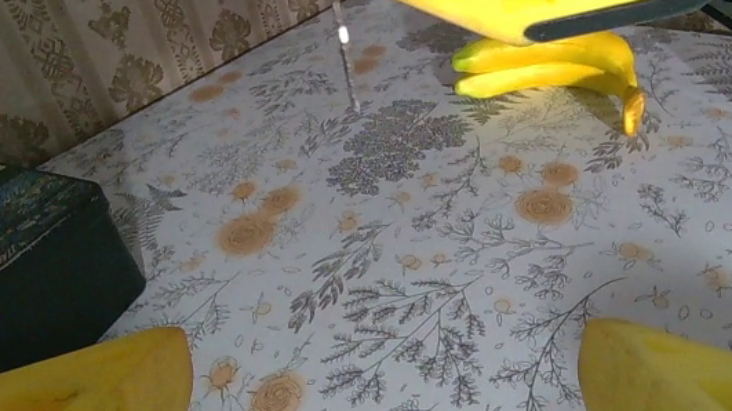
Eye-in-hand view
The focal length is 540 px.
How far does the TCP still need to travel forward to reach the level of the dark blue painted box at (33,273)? 16.3 cm
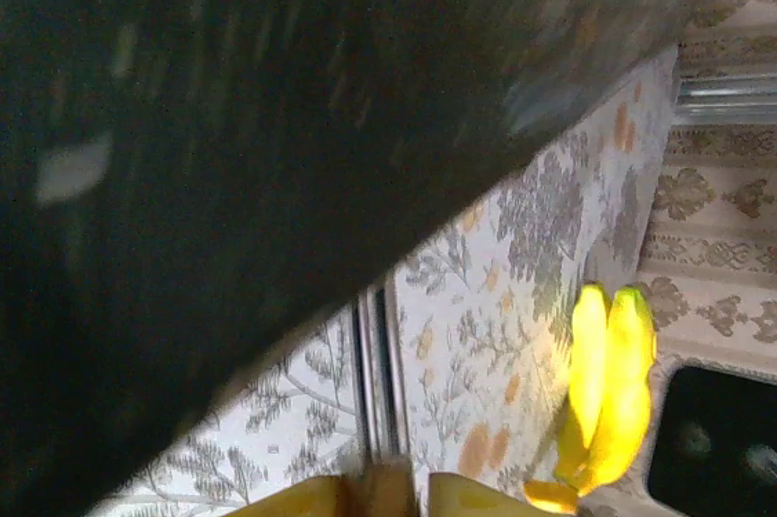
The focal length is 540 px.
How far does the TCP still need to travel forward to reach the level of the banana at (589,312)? 29.2 cm
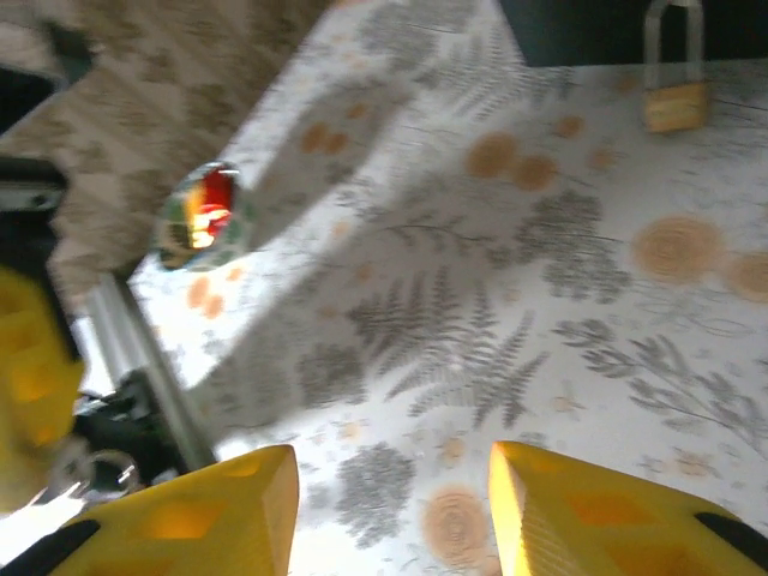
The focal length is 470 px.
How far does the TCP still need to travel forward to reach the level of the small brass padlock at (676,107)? 21.2 cm
